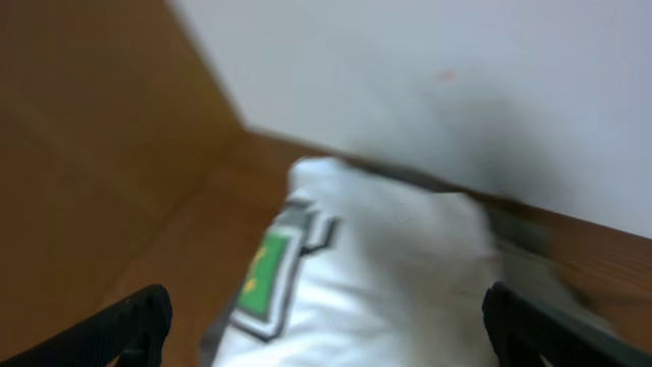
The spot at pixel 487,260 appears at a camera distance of 10 inches.
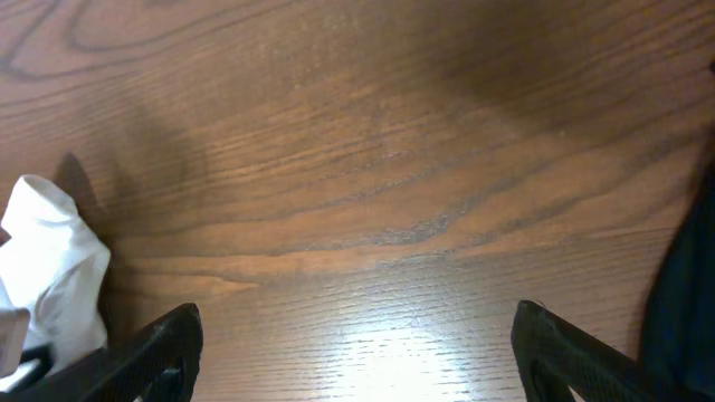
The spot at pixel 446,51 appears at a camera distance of 9 inches.
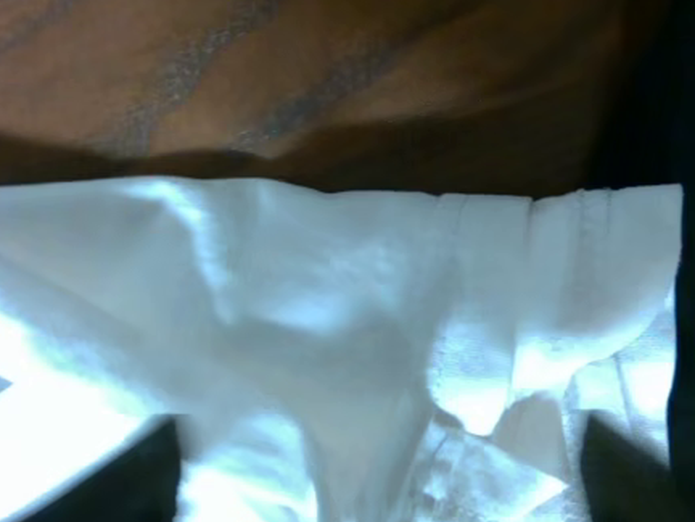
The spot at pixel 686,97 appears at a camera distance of 4 inches.
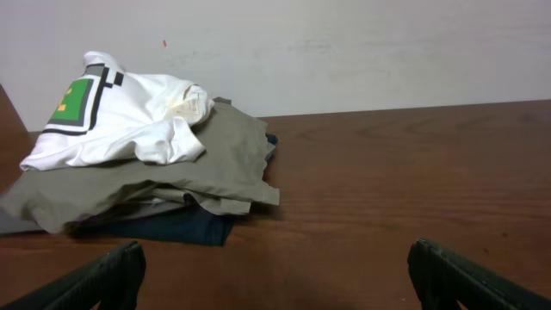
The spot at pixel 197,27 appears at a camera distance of 21 inches.
